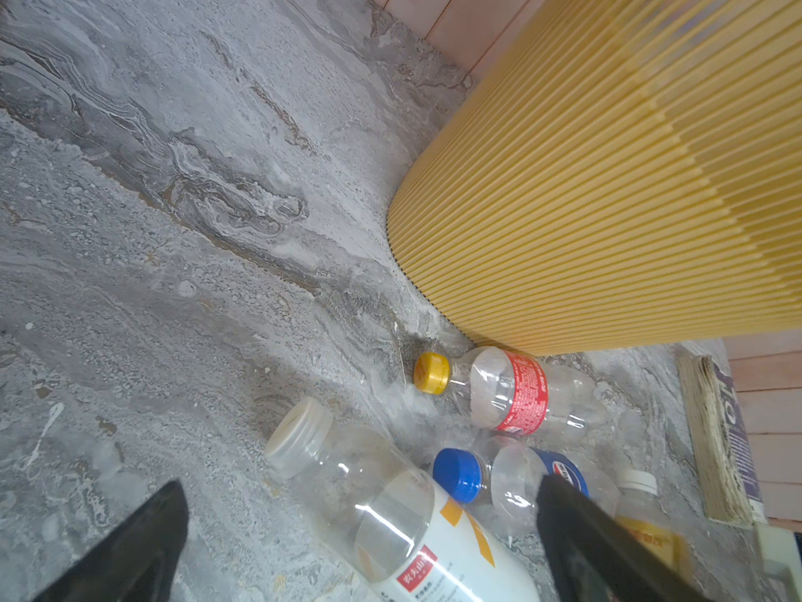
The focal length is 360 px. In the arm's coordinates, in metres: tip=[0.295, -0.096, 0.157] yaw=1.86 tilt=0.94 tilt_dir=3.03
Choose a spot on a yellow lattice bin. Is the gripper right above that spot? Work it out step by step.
Yellow lattice bin: pixel (642, 194)
Where the gripper would land: (244, 471)
Gap right in the picture ~ 0.132 m
Gap up in the picture ~ 0.112 m
Picture right, in the arm's axes = (cos(yaw), sin(yaw)) = (cos(1.86), sin(1.86)) = (-0.285, 0.958)
Picture up, in the arm's axes = (-sin(yaw), cos(yaw)) = (-0.958, -0.285)
Move = gap right * picture right + gap up * picture up = 0.132 * (-0.285, 0.958) + 0.112 * (-0.958, -0.285) = (-0.145, 0.095) m
Goal = tip + move = (0.295, -0.096) + (-0.145, 0.095) = (0.150, -0.001) m
Distance to move = sqrt((-0.145)**2 + 0.095**2) = 0.173 m
Lined up (within 0.02 m)? 0.173 >= 0.02, so no
